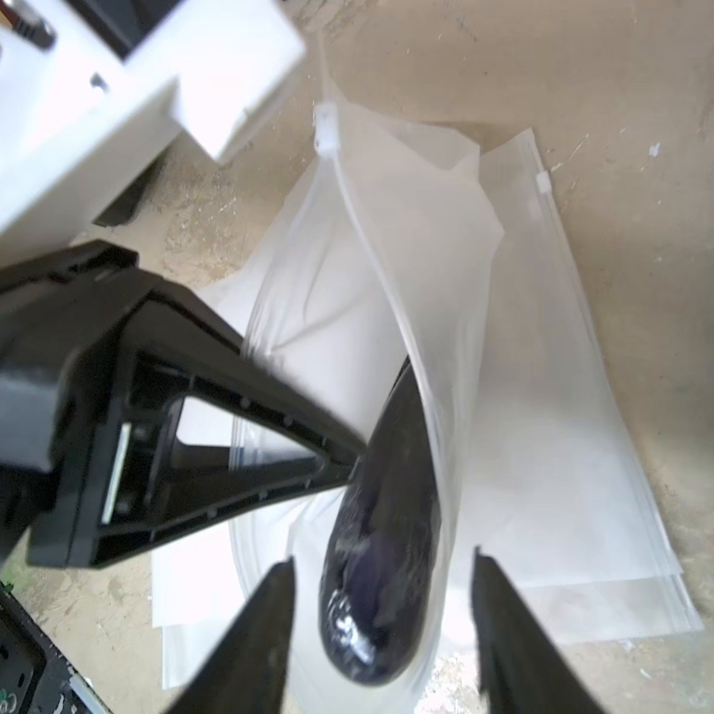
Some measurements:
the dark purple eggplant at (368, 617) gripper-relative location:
left 3 mm; down 17 mm; forward 3 mm
